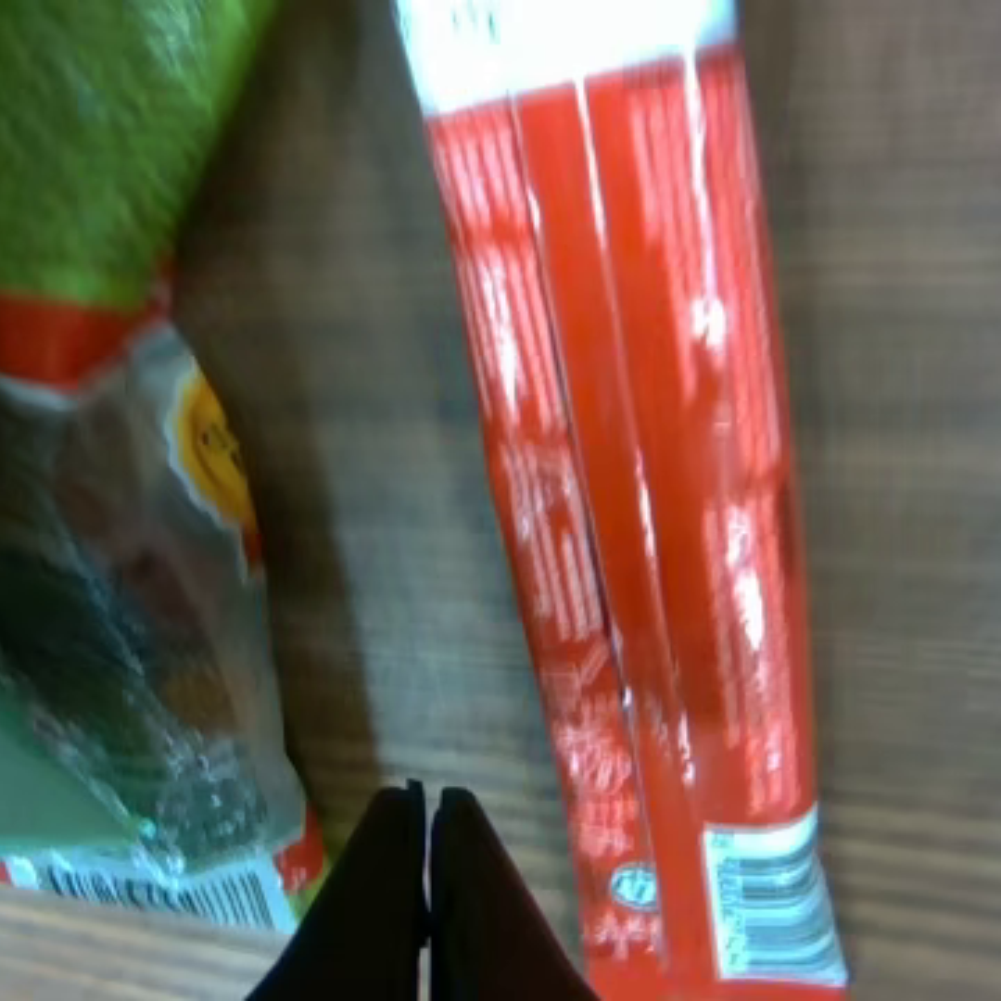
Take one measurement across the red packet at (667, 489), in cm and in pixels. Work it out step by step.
Physical size ~ 2.9 cm
Opposite edges: (502, 520), (792, 467)
Apparent size = sqrt((792 - 502)**2 + (520 - 467)**2) = 295 px
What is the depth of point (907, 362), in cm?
8.8
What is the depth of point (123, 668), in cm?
9.9
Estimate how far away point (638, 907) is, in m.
0.12
